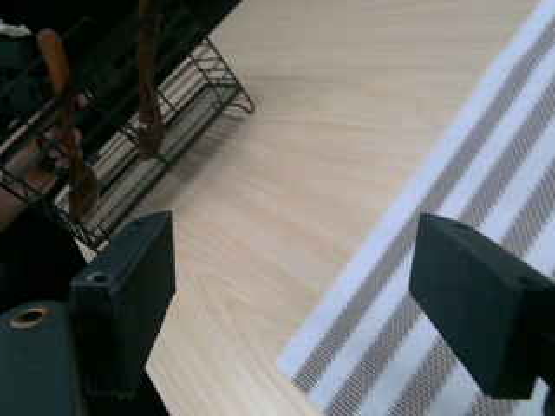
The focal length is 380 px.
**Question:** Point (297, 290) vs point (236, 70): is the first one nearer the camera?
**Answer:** yes

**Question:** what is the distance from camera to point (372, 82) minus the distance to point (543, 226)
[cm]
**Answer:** 13.3

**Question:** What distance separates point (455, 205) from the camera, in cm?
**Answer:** 20.0

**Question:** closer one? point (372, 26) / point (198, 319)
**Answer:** point (198, 319)

